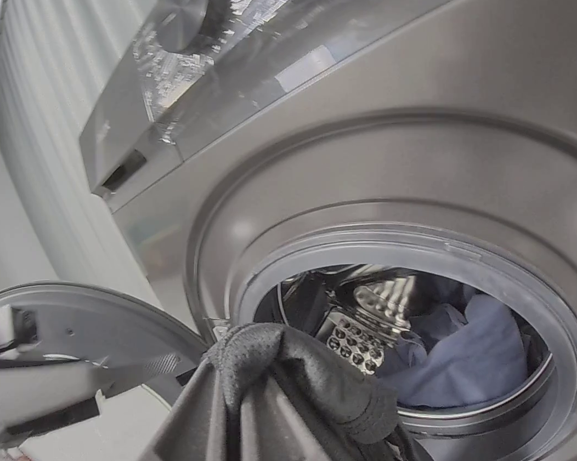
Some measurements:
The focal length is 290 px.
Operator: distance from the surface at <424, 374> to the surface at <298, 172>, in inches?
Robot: approx 14.0 in
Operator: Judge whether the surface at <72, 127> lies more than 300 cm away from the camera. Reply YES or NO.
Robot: NO
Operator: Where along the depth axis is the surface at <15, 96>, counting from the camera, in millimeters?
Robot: The surface at <15, 96> sits about 1619 mm away.
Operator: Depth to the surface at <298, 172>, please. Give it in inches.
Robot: I'd say 7.2 in.
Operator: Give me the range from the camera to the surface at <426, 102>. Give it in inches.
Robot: Somewhere near 4.6 in.
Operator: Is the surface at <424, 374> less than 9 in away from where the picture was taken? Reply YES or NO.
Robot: NO
